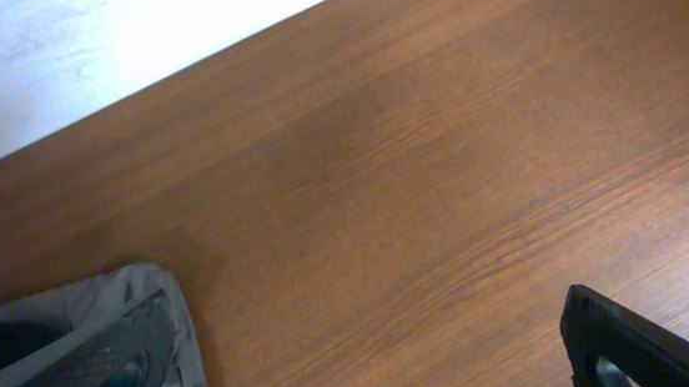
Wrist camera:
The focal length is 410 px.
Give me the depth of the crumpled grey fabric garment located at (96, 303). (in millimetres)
About 388 mm
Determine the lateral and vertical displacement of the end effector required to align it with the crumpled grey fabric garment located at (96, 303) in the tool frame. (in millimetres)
Left by 265 mm, then down by 219 mm
